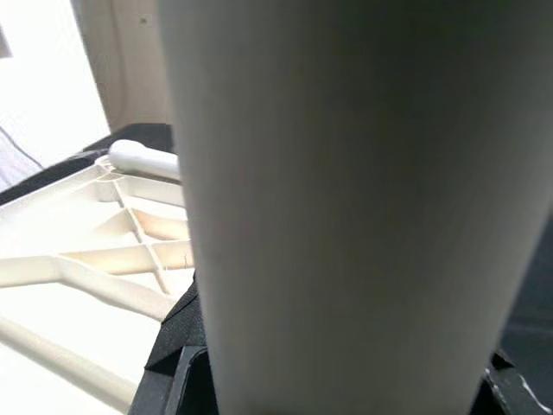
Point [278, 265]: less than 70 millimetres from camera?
yes
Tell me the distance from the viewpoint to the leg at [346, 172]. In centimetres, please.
4.0 centimetres
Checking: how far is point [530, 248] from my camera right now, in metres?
0.053 metres
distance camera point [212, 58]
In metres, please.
0.041 metres
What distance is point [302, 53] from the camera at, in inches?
1.4 inches
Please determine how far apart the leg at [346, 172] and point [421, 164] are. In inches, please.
0.3 inches
